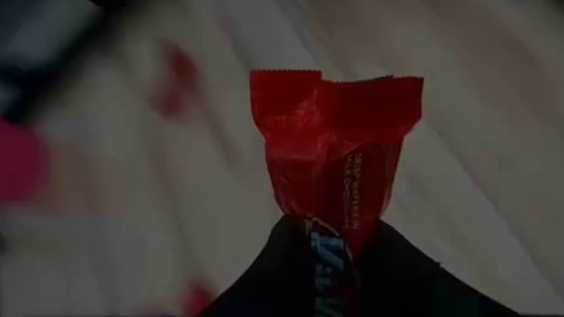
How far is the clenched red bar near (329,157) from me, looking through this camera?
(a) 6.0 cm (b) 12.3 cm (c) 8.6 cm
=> c
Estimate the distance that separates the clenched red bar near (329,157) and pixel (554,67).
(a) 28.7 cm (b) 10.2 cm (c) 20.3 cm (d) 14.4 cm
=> a
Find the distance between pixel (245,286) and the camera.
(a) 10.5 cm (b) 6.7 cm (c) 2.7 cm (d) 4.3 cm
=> b
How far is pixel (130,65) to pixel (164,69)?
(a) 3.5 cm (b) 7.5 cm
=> b
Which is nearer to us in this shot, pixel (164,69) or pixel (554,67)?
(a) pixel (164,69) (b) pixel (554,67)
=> b
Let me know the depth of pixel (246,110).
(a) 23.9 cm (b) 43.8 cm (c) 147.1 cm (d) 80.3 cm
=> b
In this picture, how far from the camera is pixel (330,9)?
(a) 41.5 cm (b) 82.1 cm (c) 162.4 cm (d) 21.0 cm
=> a
